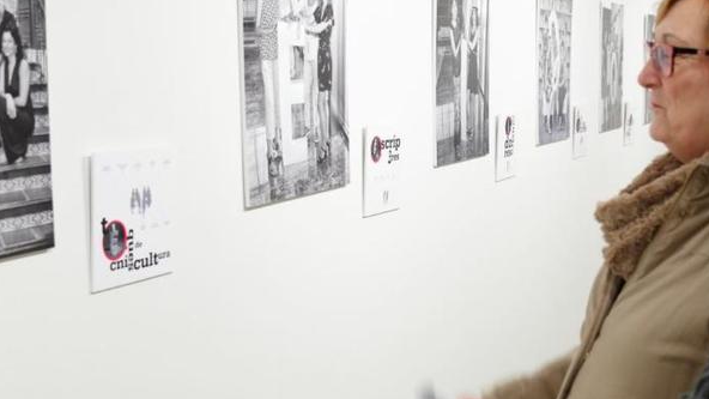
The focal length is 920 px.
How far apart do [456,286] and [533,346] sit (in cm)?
102

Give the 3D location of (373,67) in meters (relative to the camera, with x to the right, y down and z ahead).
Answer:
(0.06, -0.39, 2.72)

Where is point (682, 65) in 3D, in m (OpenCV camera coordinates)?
(0.59, -0.24, 1.65)

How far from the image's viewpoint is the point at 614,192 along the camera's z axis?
5.44 metres

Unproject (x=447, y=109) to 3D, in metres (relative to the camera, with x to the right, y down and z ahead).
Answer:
(0.32, -0.31, 3.20)

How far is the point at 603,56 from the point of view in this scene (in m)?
5.21

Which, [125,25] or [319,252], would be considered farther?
[319,252]

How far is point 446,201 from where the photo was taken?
10.7 feet

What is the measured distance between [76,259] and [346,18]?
3.73ft

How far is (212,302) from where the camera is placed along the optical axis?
6.98ft

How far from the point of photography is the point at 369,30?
269cm

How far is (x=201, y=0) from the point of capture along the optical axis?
204 centimetres

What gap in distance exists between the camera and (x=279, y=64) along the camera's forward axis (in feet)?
7.46

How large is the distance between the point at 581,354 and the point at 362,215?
1.12m

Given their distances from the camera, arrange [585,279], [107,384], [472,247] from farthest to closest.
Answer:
[585,279]
[472,247]
[107,384]

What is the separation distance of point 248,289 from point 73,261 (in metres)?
0.58

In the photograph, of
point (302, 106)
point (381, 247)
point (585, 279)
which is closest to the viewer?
point (302, 106)

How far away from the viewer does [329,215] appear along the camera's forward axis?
2.55 metres

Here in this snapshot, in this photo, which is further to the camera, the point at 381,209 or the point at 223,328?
the point at 381,209

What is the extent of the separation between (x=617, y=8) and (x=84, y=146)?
14.4ft

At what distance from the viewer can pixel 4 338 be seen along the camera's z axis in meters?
1.62

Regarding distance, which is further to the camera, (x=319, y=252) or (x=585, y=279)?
(x=585, y=279)

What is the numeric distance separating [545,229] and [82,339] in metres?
2.92
